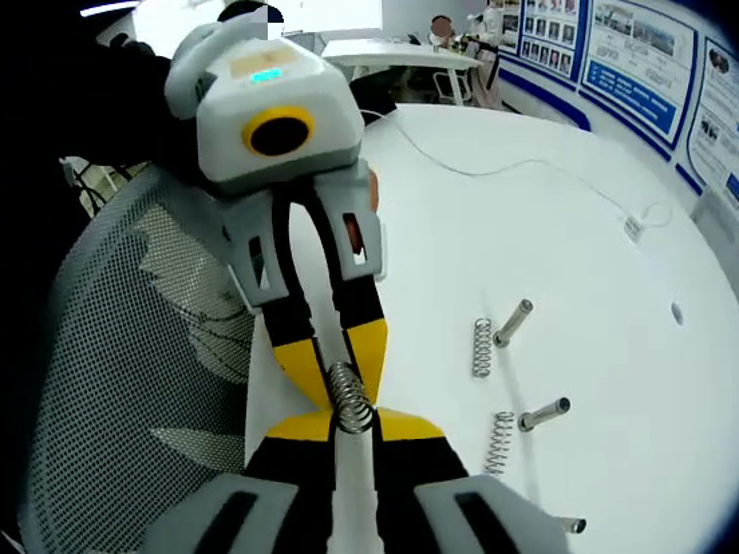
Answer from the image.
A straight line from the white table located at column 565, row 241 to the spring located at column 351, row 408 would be 36 centimetres long.
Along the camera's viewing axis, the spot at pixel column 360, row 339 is 14 centimetres out.
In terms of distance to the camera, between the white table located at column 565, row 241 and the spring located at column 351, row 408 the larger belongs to the white table.
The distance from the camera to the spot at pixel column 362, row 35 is 307 centimetres.
